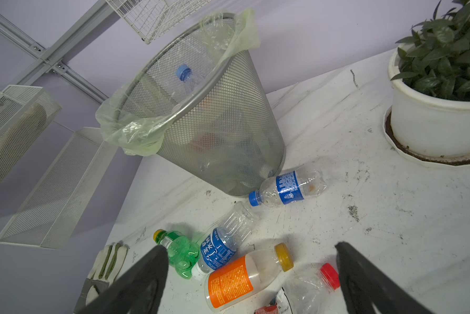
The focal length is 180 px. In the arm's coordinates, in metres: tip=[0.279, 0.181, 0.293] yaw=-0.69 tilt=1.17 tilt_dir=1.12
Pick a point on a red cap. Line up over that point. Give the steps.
Red cap: pixel (328, 271)
Spot straight below the gripper: (327, 278)
Offset right in the picture ≈ 0.004 m
Offset up in the picture ≈ 0.008 m
Picture right, in the arm's axes = (cos(yaw), sin(yaw)) = (cos(-0.69), sin(-0.69)) = (0.771, -0.637)
Picture up, in the arm's axes = (-sin(yaw), cos(yaw)) = (0.637, 0.771)
Move = offset right × picture right + offset up × picture up = 0.004 × (0.771, -0.637) + 0.008 × (0.637, 0.771) = (0.008, 0.004) m
New position = tip + move = (0.279, 0.181) + (0.008, 0.004) = (0.287, 0.185) m
Distance to move = √(0.008² + 0.004²) = 0.009 m
Lined up to begin with (within 0.02 m)? 0.009 < 0.02, so yes
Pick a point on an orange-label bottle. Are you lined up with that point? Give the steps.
Orange-label bottle: pixel (230, 284)
Spot straight below the gripper: (327, 278)
Offset right in the picture ≈ -0.153 m
Offset up in the picture ≈ -0.005 m
Picture right, in the arm's axes = (cos(yaw), sin(yaw)) = (cos(-0.69), sin(-0.69)) = (0.771, -0.637)
Picture up, in the arm's axes = (-sin(yaw), cos(yaw)) = (0.637, 0.771)
Move = offset right × picture right + offset up × picture up = -0.153 × (0.771, -0.637) + (-0.005) × (0.637, 0.771) = (-0.121, 0.094) m
New position = tip + move = (0.279, 0.181) + (-0.121, 0.094) = (0.158, 0.275) m
Distance to move = √((-0.121)² + 0.094²) = 0.153 m
Lined up (within 0.02 m)? 0.153 ≥ 0.02, so no
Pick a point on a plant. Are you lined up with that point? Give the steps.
Plant: pixel (453, 67)
Spot straight below the gripper: (327, 278)
Offset right in the picture ≈ 0.219 m
Offset up in the picture ≈ 0.191 m
Picture right, in the arm's axes = (cos(yaw), sin(yaw)) = (cos(-0.69), sin(-0.69)) = (0.771, -0.637)
Picture up, in the arm's axes = (-sin(yaw), cos(yaw)) = (0.637, 0.771)
Move = offset right × picture right + offset up × picture up = 0.219 × (0.771, -0.637) + 0.191 × (0.637, 0.771) = (0.291, 0.008) m
New position = tip + move = (0.279, 0.181) + (0.291, 0.008) = (0.570, 0.189) m
Distance to move = √(0.291² + 0.008²) = 0.291 m
Lined up (within 0.02 m)? 0.291 ≥ 0.02, so no
